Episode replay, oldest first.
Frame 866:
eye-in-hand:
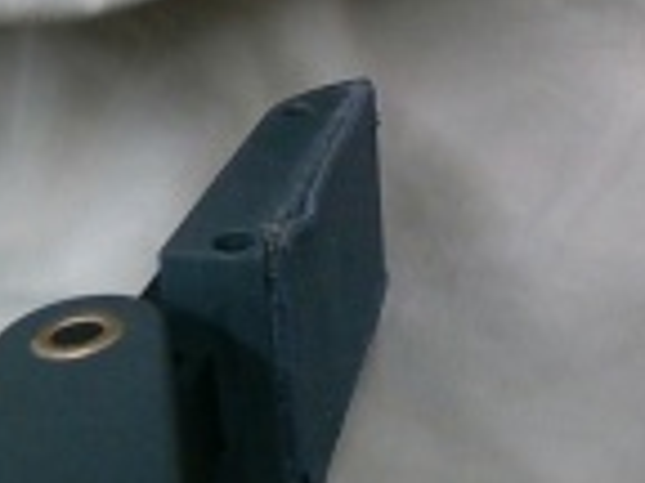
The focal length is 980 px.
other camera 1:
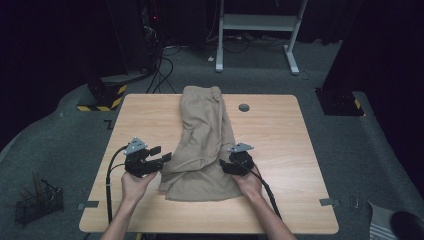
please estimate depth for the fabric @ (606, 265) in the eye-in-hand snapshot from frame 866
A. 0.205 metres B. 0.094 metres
B. 0.094 metres
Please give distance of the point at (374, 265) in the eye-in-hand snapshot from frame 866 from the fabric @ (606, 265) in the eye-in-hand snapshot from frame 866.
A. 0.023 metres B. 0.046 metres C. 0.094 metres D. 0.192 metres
A. 0.023 metres
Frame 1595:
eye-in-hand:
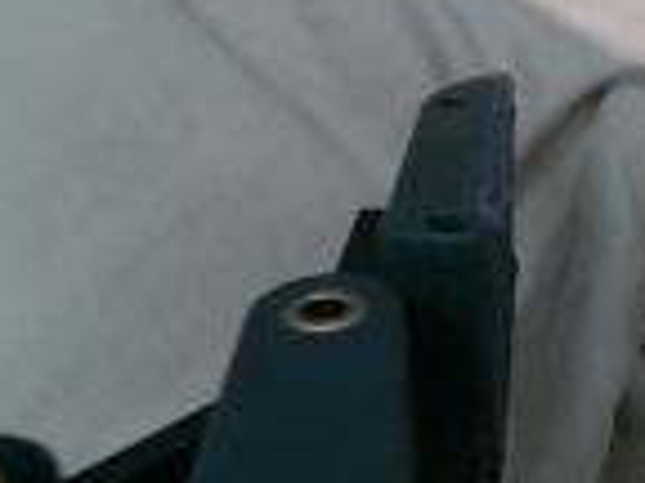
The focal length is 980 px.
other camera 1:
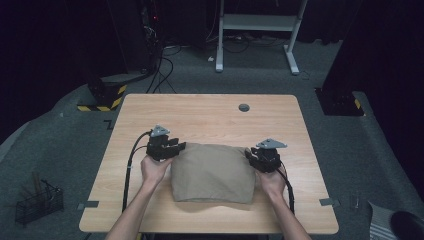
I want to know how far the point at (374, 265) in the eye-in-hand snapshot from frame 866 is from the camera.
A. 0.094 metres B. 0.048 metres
A. 0.094 metres
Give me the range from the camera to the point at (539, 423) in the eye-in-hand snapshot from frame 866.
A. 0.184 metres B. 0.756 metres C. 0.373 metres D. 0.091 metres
D. 0.091 metres
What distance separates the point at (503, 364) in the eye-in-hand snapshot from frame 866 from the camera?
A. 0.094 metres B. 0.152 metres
A. 0.094 metres
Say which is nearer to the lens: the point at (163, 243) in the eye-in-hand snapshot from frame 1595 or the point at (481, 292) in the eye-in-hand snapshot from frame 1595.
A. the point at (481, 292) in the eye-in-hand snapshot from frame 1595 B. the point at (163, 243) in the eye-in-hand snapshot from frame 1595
A. the point at (481, 292) in the eye-in-hand snapshot from frame 1595
